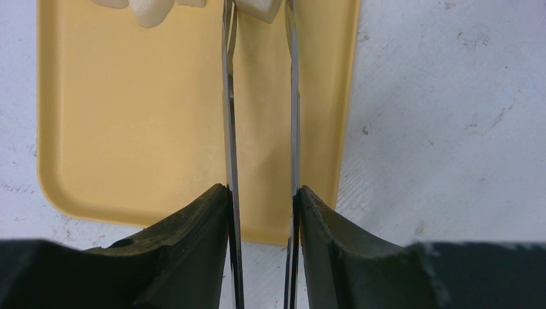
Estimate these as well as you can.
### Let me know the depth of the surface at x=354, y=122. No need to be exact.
Around 0.19 m

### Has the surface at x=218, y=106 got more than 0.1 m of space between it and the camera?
Yes

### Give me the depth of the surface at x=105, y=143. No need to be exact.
Around 0.21 m

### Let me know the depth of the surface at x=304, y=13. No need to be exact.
Around 0.19 m

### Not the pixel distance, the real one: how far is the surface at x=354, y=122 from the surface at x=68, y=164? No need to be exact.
Around 0.22 m

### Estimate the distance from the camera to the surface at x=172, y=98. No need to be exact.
Around 0.20 m

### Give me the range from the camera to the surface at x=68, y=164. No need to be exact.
Around 0.22 m

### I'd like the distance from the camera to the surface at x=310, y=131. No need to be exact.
Around 0.20 m

